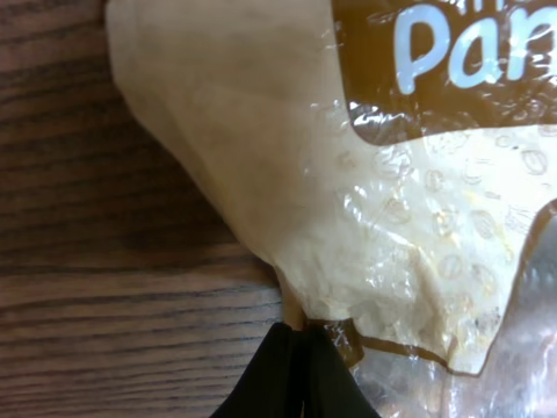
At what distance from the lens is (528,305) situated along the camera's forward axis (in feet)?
0.370

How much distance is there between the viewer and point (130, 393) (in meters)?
0.119

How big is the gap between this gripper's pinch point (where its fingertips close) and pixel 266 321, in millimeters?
21

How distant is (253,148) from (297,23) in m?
0.032

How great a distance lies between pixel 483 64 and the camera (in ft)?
0.315

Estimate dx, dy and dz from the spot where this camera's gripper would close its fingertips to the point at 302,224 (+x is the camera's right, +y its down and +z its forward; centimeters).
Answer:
(0.3, -3.0, 0.8)

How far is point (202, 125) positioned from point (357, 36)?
0.045m

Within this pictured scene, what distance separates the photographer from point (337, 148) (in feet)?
0.329

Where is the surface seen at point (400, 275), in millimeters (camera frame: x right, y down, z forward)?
(35, 19, 107)

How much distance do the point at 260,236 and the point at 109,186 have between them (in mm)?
41

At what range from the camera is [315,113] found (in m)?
0.098

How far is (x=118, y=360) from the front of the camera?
0.377 feet

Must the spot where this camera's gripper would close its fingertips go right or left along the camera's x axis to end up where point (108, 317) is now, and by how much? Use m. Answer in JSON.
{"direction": "left", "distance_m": 0.053}

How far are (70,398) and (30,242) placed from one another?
5.2cm

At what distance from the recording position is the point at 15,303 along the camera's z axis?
0.107m

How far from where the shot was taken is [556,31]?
0.307ft

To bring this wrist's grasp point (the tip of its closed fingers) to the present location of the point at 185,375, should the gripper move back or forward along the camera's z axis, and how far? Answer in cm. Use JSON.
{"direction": "forward", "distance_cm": 2.3}

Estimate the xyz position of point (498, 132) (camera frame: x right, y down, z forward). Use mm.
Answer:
(60, -21, 99)

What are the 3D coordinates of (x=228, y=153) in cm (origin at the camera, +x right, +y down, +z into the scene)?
(-1.3, -1.4, 9.9)

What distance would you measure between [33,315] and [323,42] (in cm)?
10.8

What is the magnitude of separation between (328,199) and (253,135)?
0.026m

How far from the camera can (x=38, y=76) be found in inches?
3.57

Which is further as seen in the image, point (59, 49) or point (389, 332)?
point (389, 332)
